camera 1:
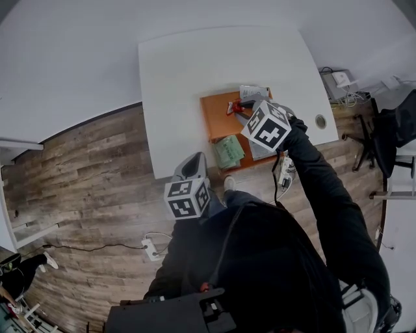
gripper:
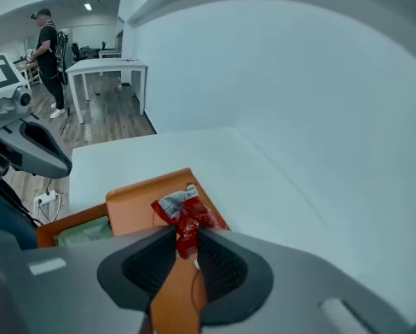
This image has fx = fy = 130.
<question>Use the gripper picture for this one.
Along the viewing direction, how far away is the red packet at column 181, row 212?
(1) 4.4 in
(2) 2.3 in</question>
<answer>1</answer>
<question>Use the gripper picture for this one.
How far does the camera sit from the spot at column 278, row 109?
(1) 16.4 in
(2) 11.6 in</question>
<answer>1</answer>
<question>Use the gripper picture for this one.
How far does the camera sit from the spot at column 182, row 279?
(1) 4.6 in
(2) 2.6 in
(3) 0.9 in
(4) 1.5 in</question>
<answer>1</answer>
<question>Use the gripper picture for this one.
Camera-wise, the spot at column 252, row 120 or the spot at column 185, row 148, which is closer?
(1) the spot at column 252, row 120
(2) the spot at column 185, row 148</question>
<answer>2</answer>
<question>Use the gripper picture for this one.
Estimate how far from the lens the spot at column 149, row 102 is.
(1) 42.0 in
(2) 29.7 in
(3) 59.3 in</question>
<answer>3</answer>
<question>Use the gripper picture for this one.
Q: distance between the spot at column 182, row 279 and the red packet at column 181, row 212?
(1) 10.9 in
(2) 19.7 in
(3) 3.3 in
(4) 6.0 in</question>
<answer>3</answer>
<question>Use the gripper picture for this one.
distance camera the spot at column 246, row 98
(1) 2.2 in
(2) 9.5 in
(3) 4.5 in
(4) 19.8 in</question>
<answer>4</answer>
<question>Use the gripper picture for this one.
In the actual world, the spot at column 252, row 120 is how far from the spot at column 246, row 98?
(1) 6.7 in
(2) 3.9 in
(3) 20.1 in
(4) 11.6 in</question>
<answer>2</answer>
